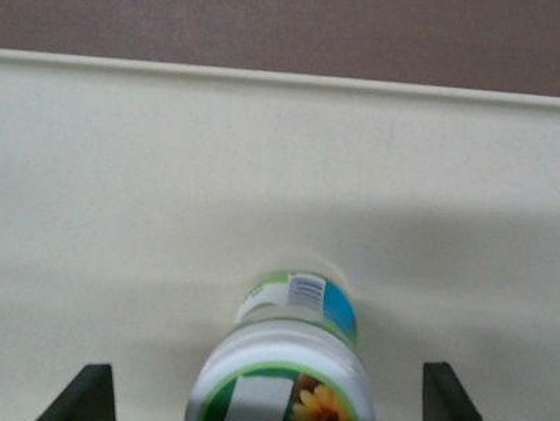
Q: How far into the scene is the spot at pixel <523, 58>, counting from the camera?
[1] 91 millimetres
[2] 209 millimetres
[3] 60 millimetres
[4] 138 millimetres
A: 2
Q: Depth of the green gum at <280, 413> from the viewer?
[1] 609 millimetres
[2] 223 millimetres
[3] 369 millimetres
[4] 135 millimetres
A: 4
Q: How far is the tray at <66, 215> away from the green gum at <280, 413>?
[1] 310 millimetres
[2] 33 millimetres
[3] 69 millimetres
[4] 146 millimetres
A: 4
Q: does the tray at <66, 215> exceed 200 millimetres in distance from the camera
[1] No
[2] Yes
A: 2
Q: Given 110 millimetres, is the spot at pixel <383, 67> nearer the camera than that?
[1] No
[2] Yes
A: 1
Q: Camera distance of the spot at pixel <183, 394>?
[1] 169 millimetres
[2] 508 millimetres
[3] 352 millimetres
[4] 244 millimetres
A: 4
